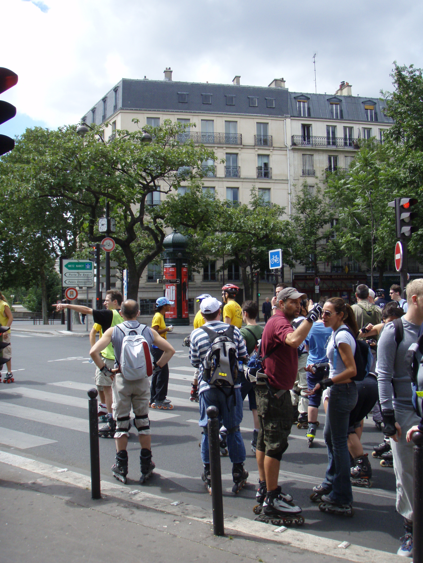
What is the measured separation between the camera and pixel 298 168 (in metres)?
43.5

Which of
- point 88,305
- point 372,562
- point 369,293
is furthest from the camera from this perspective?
point 88,305

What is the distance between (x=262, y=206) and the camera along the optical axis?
3741 cm

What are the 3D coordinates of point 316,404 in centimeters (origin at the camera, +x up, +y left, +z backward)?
(-154, -131, -602)

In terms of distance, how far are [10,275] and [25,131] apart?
511 inches

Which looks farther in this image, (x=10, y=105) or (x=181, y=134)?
(x=181, y=134)

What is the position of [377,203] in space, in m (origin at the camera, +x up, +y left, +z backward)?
(4.76, -10.05, -29.31)

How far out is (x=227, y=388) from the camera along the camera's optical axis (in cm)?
446

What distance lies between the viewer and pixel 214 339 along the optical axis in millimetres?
4445

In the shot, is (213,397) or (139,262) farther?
(139,262)

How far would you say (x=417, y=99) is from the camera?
77.1ft

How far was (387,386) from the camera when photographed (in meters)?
3.49

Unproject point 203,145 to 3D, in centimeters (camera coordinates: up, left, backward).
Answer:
(637, 38, -2267)

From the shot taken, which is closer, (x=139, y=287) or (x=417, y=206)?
(x=417, y=206)

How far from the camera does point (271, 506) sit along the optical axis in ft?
12.4

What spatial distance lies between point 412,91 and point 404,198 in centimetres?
1774

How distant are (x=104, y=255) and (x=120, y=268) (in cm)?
1103

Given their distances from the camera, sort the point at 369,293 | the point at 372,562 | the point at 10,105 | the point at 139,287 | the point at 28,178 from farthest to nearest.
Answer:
the point at 139,287 → the point at 28,178 → the point at 369,293 → the point at 10,105 → the point at 372,562

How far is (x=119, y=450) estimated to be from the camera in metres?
4.72

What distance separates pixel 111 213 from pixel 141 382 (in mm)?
21083

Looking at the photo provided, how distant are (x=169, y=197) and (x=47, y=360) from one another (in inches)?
441

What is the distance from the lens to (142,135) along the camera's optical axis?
69.0ft

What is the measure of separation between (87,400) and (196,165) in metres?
16.1
